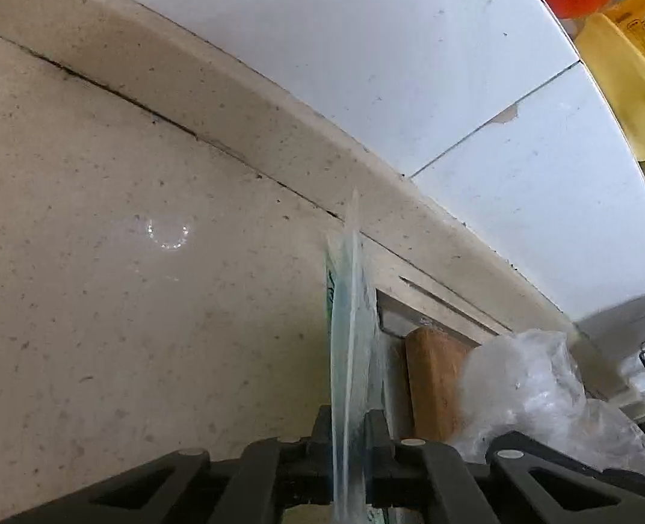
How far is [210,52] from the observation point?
0.19m

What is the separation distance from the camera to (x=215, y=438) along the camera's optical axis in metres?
0.14

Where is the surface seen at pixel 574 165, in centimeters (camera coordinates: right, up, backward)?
(15.8, 6.6, -25.1)

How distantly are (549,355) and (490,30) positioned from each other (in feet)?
0.51

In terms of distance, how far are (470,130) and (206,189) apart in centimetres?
14.5

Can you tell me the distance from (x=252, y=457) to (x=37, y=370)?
7.6cm

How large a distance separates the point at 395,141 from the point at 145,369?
0.578 feet

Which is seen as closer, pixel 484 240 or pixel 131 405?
pixel 131 405

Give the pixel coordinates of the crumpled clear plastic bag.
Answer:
(526, 385)

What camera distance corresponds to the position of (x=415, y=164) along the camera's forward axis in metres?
0.26

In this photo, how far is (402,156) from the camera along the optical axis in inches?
9.91

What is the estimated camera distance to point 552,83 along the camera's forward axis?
0.21 m

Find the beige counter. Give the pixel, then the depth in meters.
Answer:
(51, 289), 0.130 meters

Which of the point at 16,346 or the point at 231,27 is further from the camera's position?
the point at 231,27

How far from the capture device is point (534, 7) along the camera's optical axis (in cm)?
17.6

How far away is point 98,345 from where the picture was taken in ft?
0.44

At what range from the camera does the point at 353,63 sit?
0.679ft

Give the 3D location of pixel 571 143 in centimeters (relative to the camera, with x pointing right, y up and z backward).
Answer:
(14.9, 7.6, -23.9)

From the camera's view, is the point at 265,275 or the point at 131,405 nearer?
the point at 131,405
